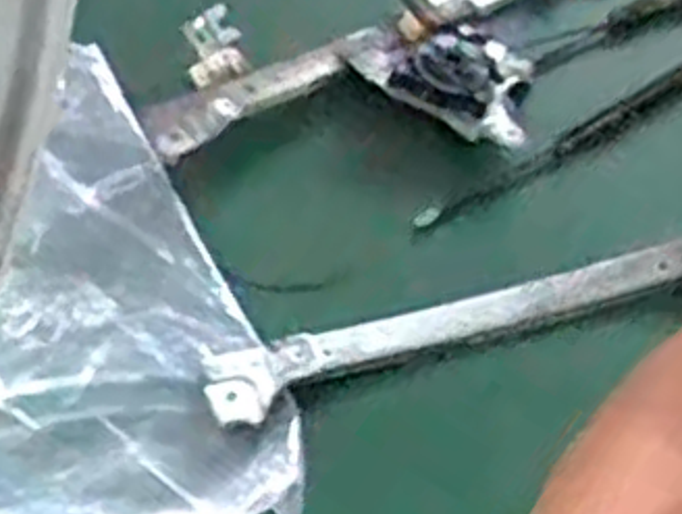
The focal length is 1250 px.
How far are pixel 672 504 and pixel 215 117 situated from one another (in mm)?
834

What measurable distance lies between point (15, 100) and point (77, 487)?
530 mm

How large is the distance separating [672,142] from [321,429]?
1.365 ft

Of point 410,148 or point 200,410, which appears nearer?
point 200,410

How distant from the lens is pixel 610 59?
4.009 ft

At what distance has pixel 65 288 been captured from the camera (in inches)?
40.79

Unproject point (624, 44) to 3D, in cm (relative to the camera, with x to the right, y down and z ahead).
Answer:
(26.8, -20.0, 122.4)

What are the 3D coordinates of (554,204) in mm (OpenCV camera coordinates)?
(197, -47, 1182)

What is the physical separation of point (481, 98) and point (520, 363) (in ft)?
0.802

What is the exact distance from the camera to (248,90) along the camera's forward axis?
43.49 inches

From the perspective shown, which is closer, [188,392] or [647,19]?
[188,392]

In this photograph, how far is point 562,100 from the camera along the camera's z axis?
3.880 ft

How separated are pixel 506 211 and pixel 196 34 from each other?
1.074 feet

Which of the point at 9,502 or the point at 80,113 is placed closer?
the point at 9,502

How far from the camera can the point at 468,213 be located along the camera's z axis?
1187mm

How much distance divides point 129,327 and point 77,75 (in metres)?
0.273

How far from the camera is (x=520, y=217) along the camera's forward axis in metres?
1.186

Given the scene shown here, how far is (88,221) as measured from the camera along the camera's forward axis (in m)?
1.075

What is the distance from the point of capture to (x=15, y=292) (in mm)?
1020

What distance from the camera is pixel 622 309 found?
103.3 cm

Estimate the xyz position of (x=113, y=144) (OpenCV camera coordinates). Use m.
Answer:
(-0.203, -0.100, 1.112)
